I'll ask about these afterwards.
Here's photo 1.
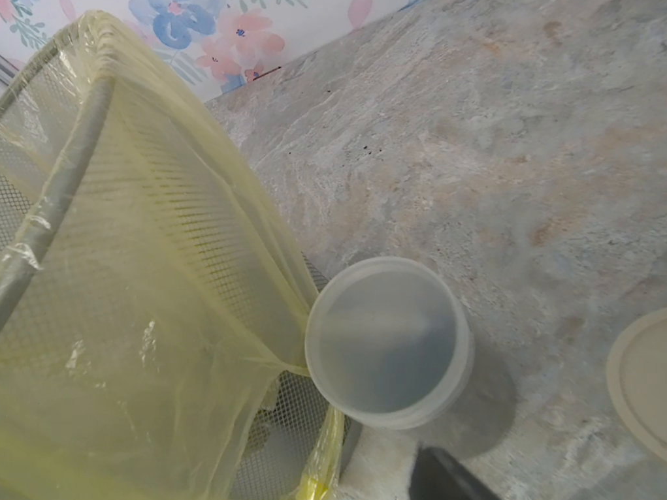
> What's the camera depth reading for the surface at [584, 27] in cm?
I'd say 40.3cm.
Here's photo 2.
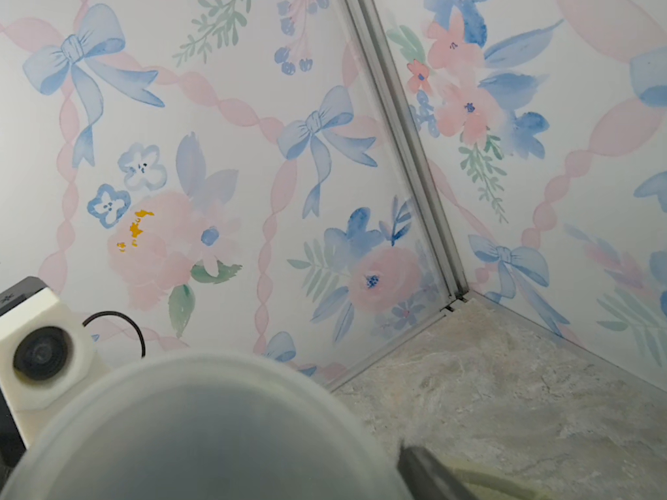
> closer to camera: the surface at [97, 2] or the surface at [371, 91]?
The surface at [97, 2], it seems.
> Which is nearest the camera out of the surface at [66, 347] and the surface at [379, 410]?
It's the surface at [66, 347].
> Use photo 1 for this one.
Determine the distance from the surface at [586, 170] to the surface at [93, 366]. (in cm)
About 33.7cm, straight-line.
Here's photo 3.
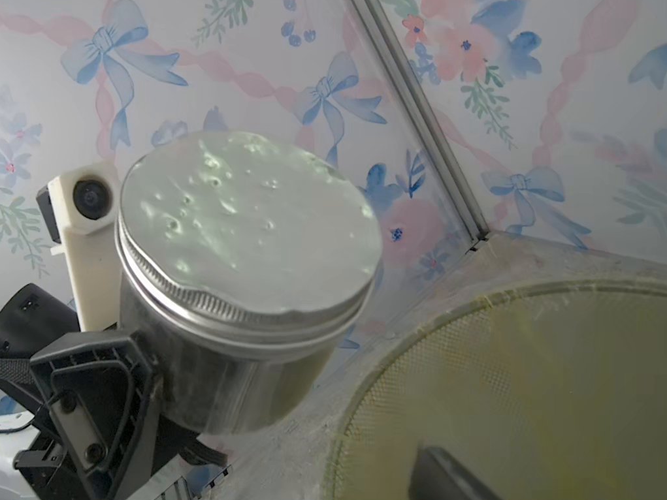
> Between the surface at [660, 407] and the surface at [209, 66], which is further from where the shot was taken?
The more distant is the surface at [209, 66].
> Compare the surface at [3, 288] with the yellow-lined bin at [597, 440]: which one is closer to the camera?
the yellow-lined bin at [597, 440]
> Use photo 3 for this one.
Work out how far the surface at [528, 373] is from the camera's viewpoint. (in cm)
The camera is 38.1cm from the surface at [528, 373].
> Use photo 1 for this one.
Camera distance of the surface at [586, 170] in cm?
Around 35.3cm.
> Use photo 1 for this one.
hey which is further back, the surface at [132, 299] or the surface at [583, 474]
The surface at [583, 474].
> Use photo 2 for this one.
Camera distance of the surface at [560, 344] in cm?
Its depth is about 76.0cm.
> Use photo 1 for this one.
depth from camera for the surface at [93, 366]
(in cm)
The camera is 14.7cm from the surface at [93, 366].
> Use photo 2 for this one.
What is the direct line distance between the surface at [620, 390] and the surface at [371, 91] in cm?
Somewhere around 50.1cm.
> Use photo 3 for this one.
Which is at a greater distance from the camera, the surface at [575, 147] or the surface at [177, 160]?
Looks like the surface at [575, 147].
